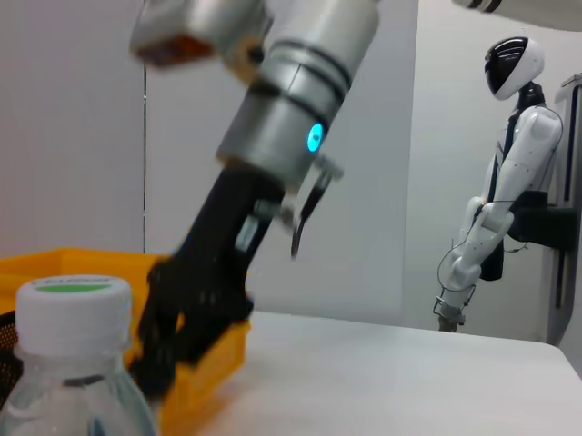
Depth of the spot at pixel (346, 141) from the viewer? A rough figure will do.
About 0.8 m.
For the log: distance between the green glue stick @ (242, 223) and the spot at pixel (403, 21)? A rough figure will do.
Not in frame.
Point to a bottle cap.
(76, 304)
